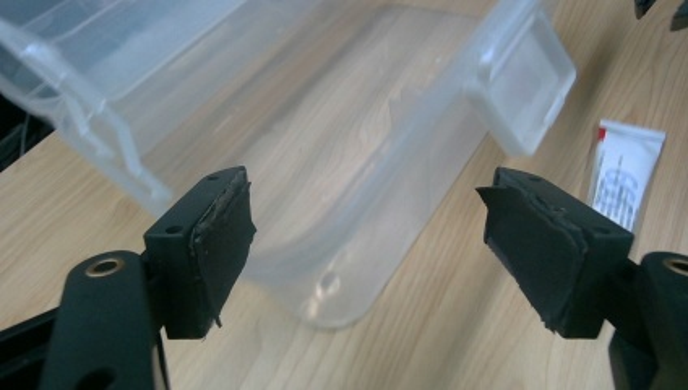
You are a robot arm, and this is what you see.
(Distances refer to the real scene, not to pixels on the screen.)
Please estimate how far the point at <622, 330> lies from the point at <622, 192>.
Roughly 15.8 cm in a straight line.
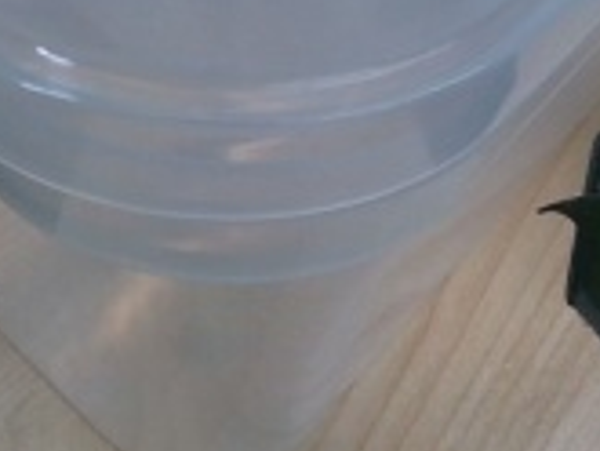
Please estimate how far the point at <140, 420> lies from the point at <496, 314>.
Roughly 8.4 cm in a straight line.
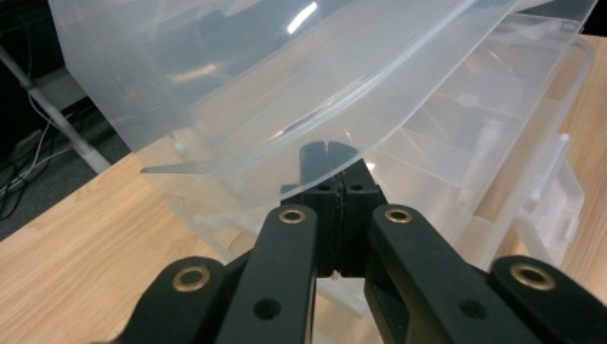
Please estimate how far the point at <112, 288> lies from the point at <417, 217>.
Roughly 29.5 cm in a straight line.
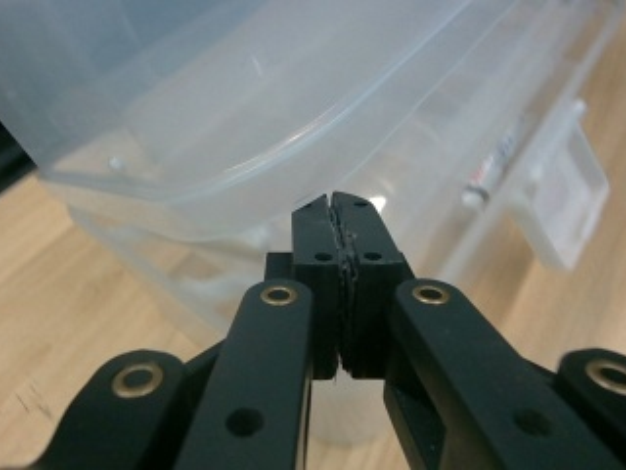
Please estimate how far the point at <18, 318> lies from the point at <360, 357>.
Roughly 29.6 cm in a straight line.
